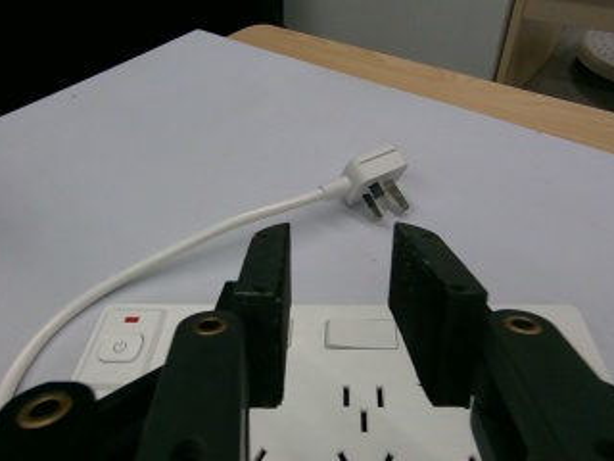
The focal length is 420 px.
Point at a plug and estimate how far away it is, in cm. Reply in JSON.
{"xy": [373, 169], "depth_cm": 23.9}
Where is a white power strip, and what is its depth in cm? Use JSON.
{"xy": [355, 413], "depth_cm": 15.2}
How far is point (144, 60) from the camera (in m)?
0.458
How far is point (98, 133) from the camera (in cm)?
35.5
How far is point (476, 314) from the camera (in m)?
0.076
